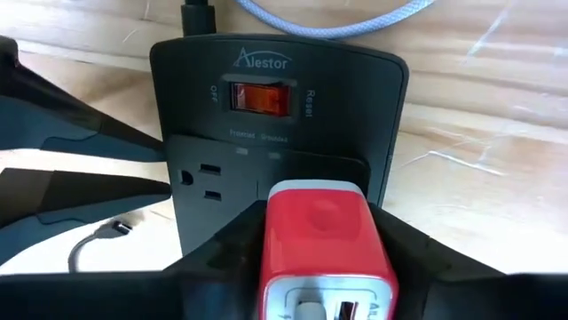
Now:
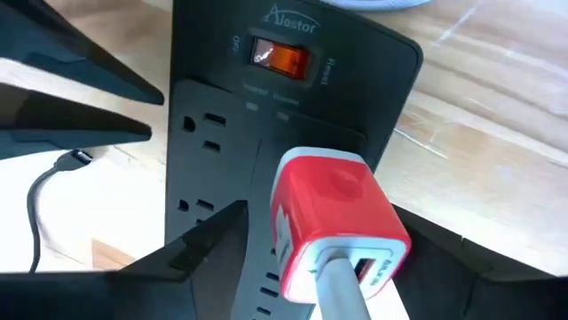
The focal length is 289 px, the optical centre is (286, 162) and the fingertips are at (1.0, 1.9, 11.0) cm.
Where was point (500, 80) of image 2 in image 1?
[552, 81]
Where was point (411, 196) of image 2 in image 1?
[469, 222]
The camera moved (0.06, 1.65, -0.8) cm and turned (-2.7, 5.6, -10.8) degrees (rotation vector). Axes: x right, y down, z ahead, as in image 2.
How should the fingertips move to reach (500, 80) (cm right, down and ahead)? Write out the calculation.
Same point in image 1: (552, 81)
Lens distortion: small
Without the rotation = (552, 81) rotated by (2.7, -5.6, 10.8) degrees = (517, 119)
Parallax in y = 119 − 80 = 39 px
Pixels from centre = 119 − 162 = -43 px
Depth = (focal length × move down − pixels from centre × move ahead) ÷ parallax = (289 × 1.65 − (-43) × (-0.8)) ÷ 39 = (476.85 − 34.4) ÷ 39 = 442.45 ÷ 39 = 11.3 cm
Right of the camera ≈ 8.5 cm
Down from the camera ≈ -3.3 cm
From the fingertips = (right, down, depth) − fingertips = (8.5, -3.3, 11.3) − (1.0, 1.9, 11.0) = (7.5, -5.2, 0.3) cm
Between the fingers? no
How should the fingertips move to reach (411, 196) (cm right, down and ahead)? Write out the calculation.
Same point in image 1: (469, 222)
Lens distortion: small
Without the rotation = (469, 222) rotated by (2.7, -5.6, 10.8) degrees = (418, 234)
Parallax in y = 234 − 196 = 38 px
Pixels from centre = 234 − 162 = 72 px
Depth = (focal length × move down − pixels from centre × move ahead) ÷ parallax = (289 × 1.65 − 72 × (-0.8)) ÷ 38 = (476.85 − (-57.6)) ÷ 38 = 534.45 ÷ 38 = 14.1 cm
Right of the camera = (x − centre x) × depth ÷ focal length = (411 − 286) × 14.1 ÷ 289 = 6.1 cm
Down from the camera = (y − centre y) × depth ÷ focal length = (196 − 162) × 14.1 ÷ 289 = 1.7 cm
From the fingertips = (right, down, depth) − fingertips = (6.1, 1.7, 14.1) − (1.0, 1.9, 11.0) = (5.1, -0.2, 3.1) cm
Between the fingers? no
